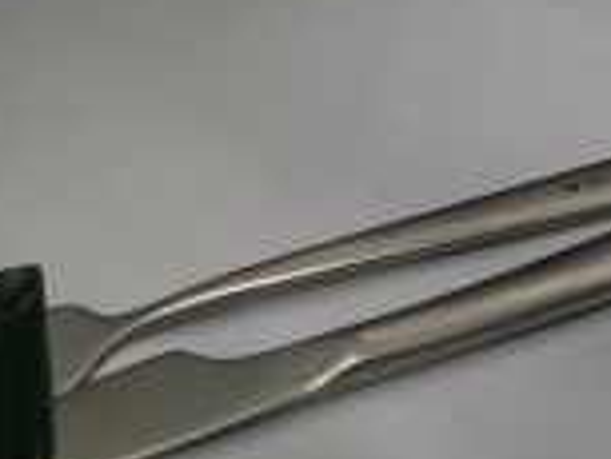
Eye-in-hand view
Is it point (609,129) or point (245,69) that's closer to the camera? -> Point (609,129)
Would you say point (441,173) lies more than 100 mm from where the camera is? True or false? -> True
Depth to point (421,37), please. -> 211 mm
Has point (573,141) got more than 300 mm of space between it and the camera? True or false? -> False
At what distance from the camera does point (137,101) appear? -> 225 mm
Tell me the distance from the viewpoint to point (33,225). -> 205 mm
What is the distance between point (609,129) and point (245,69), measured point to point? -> 92 mm
